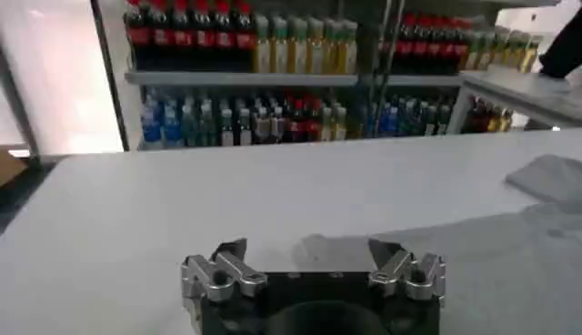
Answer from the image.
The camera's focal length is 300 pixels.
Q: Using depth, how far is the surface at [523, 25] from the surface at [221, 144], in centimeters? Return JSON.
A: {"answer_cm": 175}
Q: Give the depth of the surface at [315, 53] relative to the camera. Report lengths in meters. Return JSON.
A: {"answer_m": 1.18}
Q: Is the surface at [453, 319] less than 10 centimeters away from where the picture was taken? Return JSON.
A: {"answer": false}
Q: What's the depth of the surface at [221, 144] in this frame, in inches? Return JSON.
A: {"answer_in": 49}
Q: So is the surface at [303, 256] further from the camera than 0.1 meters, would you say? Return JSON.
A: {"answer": true}
